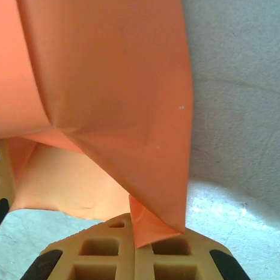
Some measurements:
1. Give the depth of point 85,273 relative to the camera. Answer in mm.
61
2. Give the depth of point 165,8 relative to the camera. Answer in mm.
91
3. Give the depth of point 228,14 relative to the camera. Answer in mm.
90
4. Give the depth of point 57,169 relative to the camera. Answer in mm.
161
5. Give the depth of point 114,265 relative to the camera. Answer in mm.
59
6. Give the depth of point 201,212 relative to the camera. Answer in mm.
115
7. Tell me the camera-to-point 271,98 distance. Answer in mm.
88
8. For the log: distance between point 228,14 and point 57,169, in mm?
134
